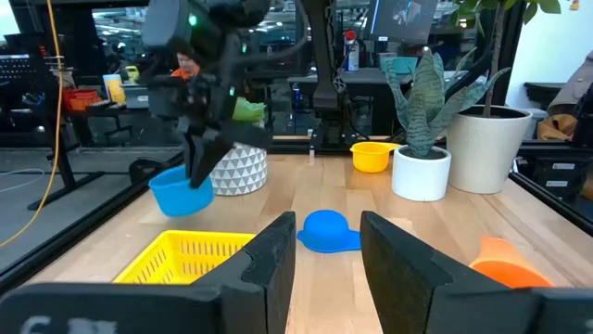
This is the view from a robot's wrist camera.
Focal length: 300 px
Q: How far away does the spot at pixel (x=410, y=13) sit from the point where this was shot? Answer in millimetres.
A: 1305 millimetres.
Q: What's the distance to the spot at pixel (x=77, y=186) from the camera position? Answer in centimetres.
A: 260.3 centimetres.
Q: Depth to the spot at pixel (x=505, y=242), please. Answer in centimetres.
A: 34.8 centimetres.
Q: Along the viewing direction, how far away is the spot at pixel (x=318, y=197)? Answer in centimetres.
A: 54.6 centimetres.
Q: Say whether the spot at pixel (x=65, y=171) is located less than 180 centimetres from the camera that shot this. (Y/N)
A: N.
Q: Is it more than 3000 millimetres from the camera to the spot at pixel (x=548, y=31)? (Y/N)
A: N.
